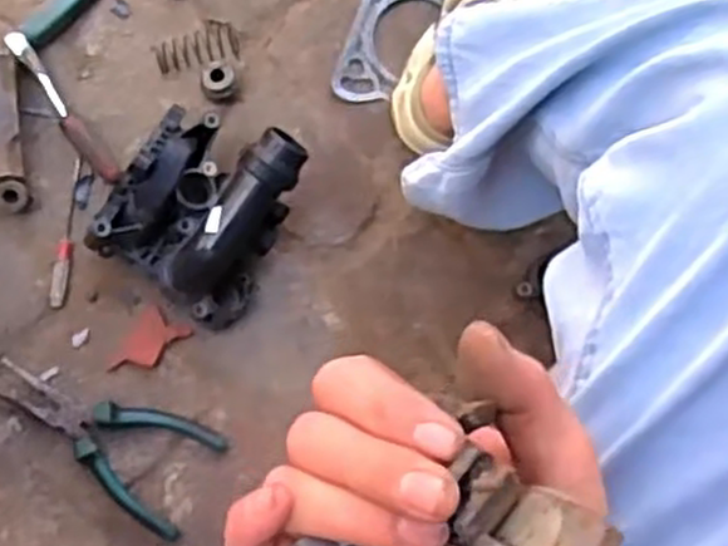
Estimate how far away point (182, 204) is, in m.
0.68
